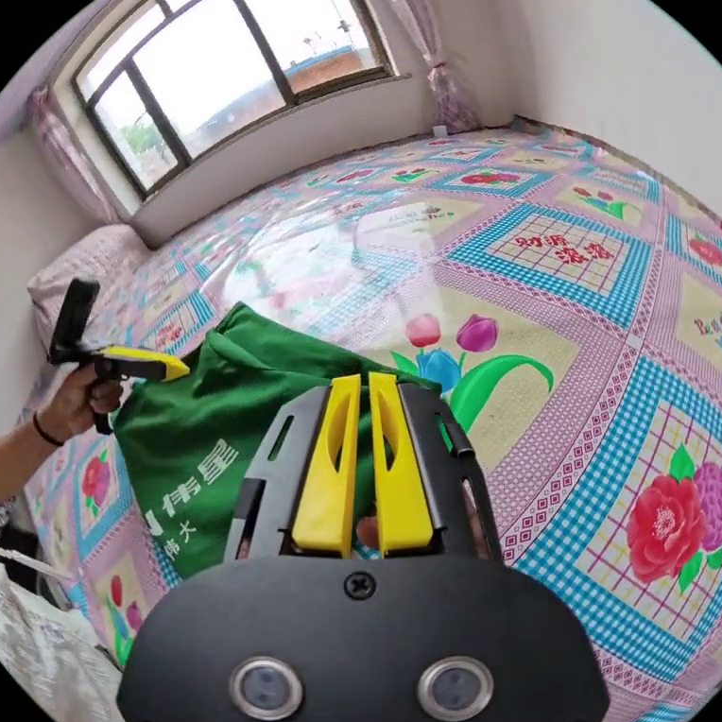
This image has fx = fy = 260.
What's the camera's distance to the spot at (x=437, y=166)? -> 79.0 cm
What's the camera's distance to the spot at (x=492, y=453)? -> 20.6 cm
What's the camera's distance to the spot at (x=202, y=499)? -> 23.8 cm
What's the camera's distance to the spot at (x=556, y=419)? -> 20.2 cm
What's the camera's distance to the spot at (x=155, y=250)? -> 199.5 cm
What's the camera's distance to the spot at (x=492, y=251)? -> 37.7 cm
